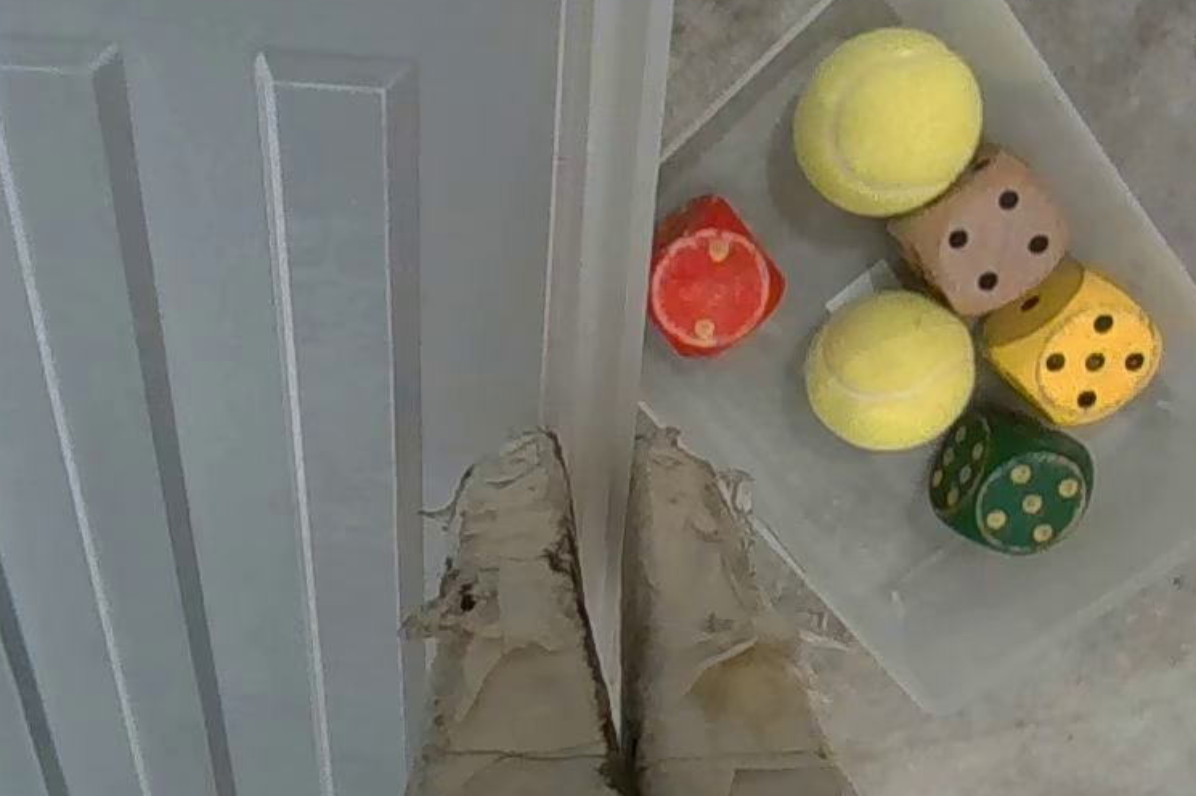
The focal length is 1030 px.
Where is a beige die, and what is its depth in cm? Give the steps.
Pixel: (980, 230)
Endpoints: (953, 187), (1030, 292)
Size in pixels = sqrt((1030 - 953)^2 + (292 - 187)^2) = 130 px
True size: about 5.1 cm
Depth = focal length * true size / size in pixels = 1030 * 5.1 / 130 = 40.4 cm
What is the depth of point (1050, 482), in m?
0.426
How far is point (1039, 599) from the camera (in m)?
0.448
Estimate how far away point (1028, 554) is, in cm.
46.1
